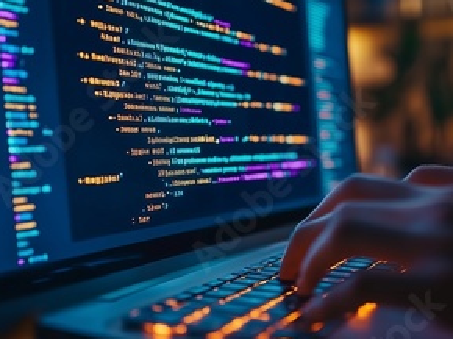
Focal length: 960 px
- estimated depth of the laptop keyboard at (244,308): 29.1 in.
